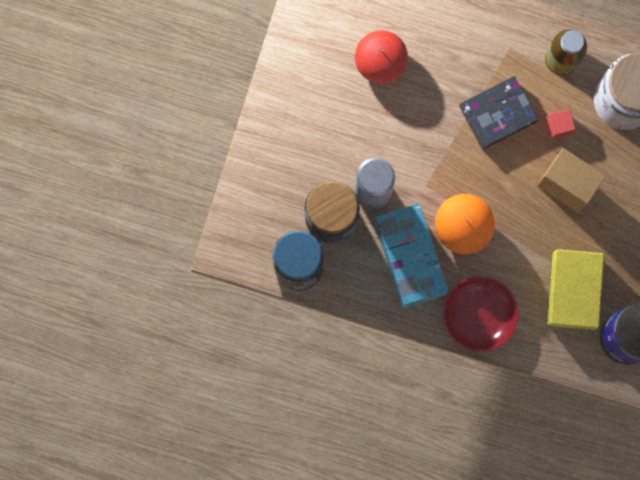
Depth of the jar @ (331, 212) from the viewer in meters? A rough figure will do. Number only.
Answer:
2.6
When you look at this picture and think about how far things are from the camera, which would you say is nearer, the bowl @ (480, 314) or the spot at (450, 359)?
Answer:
bowl @ (480, 314)
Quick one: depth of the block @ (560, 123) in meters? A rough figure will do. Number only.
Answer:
2.7
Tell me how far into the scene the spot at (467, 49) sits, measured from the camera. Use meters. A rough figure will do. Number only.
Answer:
2.7
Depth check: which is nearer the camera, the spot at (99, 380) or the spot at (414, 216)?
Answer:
spot at (414, 216)
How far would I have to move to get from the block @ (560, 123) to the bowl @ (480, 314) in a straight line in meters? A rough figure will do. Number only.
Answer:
0.3
